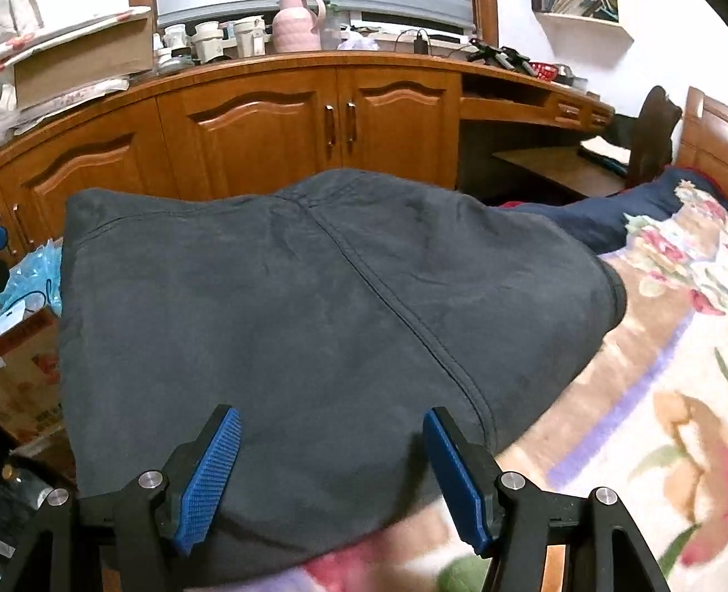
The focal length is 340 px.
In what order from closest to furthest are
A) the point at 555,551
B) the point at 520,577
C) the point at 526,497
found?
the point at 520,577 → the point at 526,497 → the point at 555,551

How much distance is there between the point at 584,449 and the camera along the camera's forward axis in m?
0.147

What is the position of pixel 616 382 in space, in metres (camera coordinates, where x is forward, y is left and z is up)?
(0.186, -0.172, -0.055)

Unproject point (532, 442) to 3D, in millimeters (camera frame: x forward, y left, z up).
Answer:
(153, -88, -72)

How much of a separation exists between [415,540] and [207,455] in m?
0.091

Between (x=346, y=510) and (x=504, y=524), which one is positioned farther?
(x=346, y=510)

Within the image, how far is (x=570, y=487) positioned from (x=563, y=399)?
0.058 m

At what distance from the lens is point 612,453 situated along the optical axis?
0.143 meters

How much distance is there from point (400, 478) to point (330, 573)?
0.153 feet

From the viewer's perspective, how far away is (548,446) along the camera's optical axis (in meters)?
0.150

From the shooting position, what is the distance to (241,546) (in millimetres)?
91

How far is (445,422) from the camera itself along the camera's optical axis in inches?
4.06

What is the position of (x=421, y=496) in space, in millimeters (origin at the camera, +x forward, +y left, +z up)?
(119, -24, -77)

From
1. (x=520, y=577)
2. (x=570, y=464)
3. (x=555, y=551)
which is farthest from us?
(x=570, y=464)

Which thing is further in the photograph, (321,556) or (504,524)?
(321,556)

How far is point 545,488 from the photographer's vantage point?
131 millimetres

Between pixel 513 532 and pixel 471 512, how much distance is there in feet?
0.047

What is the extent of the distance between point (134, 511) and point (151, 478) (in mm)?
12

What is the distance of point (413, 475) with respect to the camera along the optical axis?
0.117m

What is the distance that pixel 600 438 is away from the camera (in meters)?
0.152

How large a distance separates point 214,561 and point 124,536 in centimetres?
6.4

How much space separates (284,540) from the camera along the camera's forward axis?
0.313 ft
